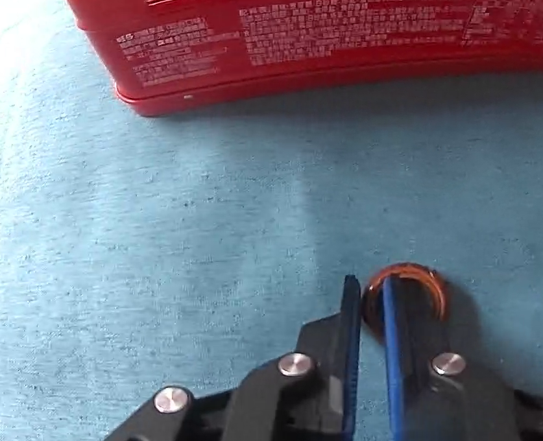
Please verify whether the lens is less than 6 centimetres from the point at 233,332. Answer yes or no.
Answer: No.
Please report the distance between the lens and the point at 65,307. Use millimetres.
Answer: 141 millimetres.
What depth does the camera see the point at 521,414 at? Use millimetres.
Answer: 62 millimetres.
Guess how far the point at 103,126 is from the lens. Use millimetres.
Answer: 166 millimetres.
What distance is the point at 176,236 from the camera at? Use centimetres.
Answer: 14.4 centimetres.
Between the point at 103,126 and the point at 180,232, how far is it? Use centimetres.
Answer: 6.6 centimetres.
